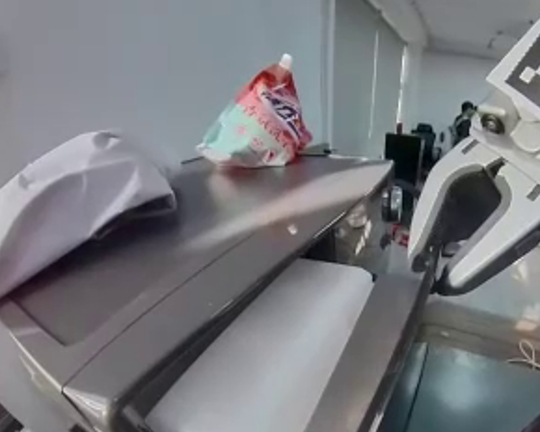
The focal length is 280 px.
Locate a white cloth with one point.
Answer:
(58,200)

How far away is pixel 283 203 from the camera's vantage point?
29.9cm

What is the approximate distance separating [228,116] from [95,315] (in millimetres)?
429

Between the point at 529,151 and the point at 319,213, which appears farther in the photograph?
the point at 319,213

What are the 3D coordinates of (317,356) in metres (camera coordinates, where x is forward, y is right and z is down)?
(0.138, 0.024, 0.075)

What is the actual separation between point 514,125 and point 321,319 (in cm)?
18.5

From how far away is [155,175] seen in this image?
0.30m

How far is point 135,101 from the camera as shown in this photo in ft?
3.34

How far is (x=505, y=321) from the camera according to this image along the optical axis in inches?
49.26

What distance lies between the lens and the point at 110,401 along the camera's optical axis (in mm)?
95

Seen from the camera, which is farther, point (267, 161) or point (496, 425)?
point (496, 425)

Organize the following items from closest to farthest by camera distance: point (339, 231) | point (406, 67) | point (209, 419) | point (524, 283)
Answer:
point (209, 419) < point (339, 231) < point (524, 283) < point (406, 67)

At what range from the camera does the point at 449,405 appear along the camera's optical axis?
0.81 m

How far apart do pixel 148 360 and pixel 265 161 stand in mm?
432

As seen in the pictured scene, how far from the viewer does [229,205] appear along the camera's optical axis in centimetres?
31.4

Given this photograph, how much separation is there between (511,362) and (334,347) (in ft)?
4.93

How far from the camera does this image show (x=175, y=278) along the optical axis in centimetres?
18.0

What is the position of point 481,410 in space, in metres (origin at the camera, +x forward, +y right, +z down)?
(0.733, 0.847, 0.754)
